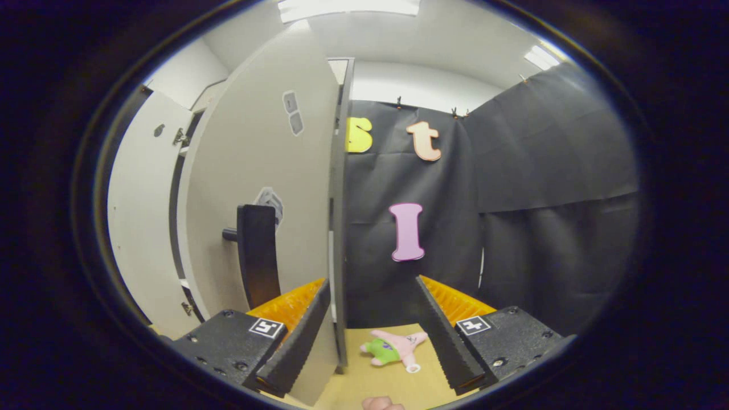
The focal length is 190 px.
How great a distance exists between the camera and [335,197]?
305mm

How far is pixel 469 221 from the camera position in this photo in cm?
86.2

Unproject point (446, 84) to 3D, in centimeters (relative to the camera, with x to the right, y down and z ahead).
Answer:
(65.2, -115.0, 102.6)

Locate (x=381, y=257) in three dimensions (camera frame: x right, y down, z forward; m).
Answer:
(0.073, 0.254, 0.823)

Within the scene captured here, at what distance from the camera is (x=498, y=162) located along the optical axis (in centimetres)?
73.6

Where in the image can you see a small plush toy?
[396, 348]

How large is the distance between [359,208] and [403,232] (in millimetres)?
241

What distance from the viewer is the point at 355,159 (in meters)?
0.874

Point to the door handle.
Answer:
(257,256)

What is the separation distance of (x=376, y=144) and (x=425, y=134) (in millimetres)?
307

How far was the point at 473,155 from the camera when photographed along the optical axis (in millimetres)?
899

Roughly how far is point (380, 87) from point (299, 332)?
4.477 feet

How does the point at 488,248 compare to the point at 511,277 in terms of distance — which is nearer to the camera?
the point at 511,277

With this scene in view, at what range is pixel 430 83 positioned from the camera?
101.4cm

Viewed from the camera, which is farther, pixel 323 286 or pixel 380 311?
pixel 380 311

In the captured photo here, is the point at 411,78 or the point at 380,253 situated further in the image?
the point at 411,78

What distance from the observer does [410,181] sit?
876mm

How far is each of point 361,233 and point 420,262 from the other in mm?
336

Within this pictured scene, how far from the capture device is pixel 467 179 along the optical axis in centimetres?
88.6
